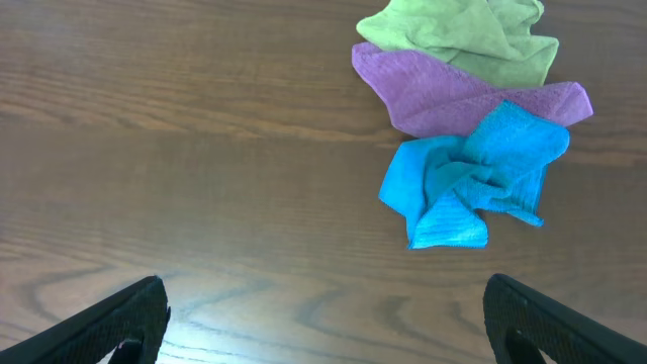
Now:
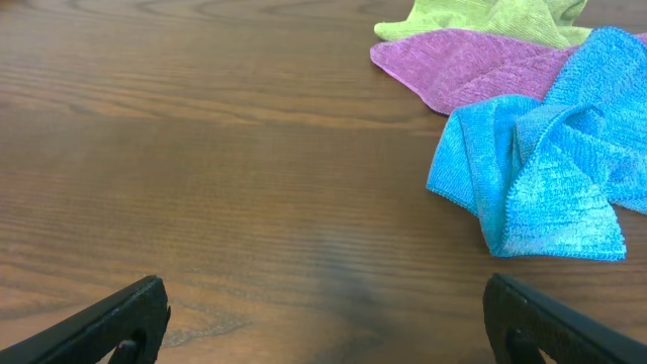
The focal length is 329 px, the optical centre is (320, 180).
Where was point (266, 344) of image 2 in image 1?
[282, 294]
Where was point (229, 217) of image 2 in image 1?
[253, 218]
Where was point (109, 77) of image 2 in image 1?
[137, 85]
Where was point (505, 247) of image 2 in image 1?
[416, 243]
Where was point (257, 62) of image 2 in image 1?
[256, 65]
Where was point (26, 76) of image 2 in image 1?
[70, 85]
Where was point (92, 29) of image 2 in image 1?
[102, 19]
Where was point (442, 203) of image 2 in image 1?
[387, 207]
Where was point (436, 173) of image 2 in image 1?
[385, 188]
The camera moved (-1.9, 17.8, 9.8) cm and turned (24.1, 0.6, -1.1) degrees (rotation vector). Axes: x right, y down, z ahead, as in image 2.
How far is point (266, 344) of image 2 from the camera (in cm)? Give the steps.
In image 1: (282, 294)
Lens distortion: small
With the camera's turn undone = (282, 294) rotated by (-24.1, -0.6, 1.1) degrees = (262, 488)
Parallax in y = 488 - 344 = 144 px
Pixels from centre = 488 - 180 = 308 px
Depth = (focal length * move down - pixels from centre * move ahead) / parallax = (329 * 17.8 - 308 * 9.8) / 144 = (5856.2 - 3018.4) / 144 = 2837.8 / 144 = 19.7 cm
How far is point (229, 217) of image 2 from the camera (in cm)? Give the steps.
In image 1: (253, 218)
Lens distortion: small
With the camera's turn undone = (253, 218) rotated by (-24.1, -0.6, 1.1) degrees = (236, 374)
Parallax in y = 374 - 217 = 157 px
Pixels from centre = 374 - 180 = 194 px
Depth = (focal length * move down - pixels from centre * move ahead) / parallax = (329 * 17.8 - 194 * 9.8) / 157 = (5856.2 - 1901.2) / 157 = 3955 / 157 = 25.2 cm
